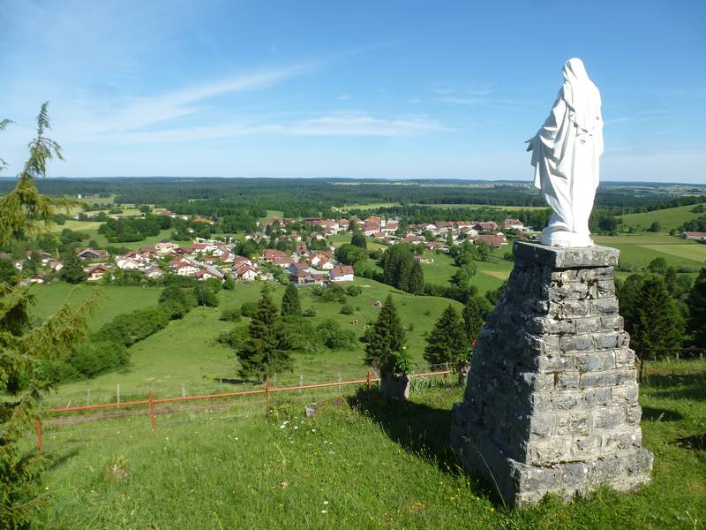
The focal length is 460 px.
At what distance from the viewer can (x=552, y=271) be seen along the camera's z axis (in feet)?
18.0

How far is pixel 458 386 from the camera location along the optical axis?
11195 millimetres

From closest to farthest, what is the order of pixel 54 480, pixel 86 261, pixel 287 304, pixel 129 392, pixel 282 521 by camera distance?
pixel 282 521 < pixel 54 480 < pixel 129 392 < pixel 287 304 < pixel 86 261

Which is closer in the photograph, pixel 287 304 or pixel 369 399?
pixel 369 399

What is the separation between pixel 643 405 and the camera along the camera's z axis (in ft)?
28.3

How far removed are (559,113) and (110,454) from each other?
28.7 ft

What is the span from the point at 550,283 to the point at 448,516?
2989mm

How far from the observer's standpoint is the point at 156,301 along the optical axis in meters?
60.2

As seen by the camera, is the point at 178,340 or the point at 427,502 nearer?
the point at 427,502

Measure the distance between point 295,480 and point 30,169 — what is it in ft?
16.6

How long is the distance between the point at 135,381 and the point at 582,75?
1400 inches

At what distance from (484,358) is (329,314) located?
53931 millimetres

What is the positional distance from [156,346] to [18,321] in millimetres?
45039

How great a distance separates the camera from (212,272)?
78.8 metres

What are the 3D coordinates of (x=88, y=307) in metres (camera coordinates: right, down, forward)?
(-3.06, 0.50, 5.32)

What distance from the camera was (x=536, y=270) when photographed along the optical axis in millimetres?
5777

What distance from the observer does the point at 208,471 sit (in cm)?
682

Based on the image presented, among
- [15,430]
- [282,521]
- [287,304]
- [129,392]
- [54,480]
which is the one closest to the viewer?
[15,430]

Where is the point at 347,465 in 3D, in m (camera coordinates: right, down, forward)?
(-0.08, 2.95, 6.75)

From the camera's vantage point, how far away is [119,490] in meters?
6.34

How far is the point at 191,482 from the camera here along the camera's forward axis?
6.51m

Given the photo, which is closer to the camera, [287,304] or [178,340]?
[178,340]

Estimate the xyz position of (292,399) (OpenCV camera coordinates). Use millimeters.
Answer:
(-1453, 3234, 11047)
